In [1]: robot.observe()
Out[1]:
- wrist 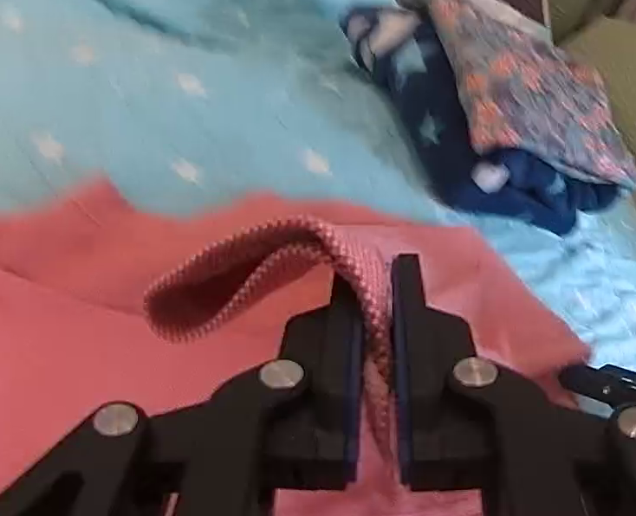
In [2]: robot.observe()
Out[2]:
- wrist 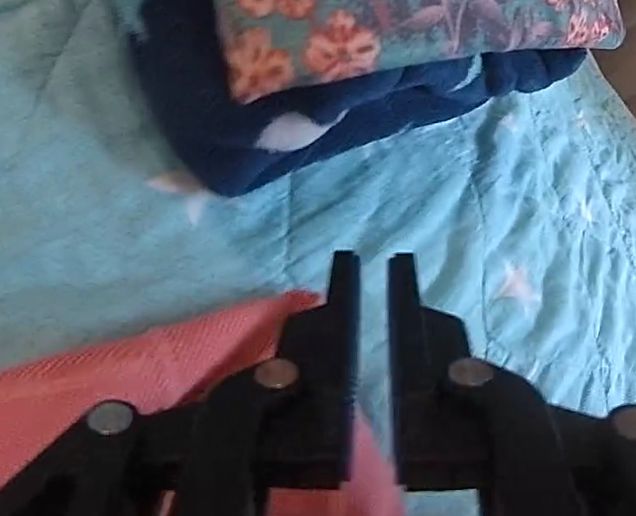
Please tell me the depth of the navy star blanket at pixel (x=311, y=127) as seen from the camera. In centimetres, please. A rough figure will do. Around 15 cm.
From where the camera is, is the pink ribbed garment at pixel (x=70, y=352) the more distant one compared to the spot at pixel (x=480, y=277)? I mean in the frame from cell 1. no
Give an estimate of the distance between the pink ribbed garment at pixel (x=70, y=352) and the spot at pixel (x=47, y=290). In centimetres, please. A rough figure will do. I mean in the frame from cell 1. Roughly 4 cm in a straight line.
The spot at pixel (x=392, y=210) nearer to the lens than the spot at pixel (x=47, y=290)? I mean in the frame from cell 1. no
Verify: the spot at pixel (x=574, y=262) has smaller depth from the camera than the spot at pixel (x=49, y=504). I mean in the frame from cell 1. no
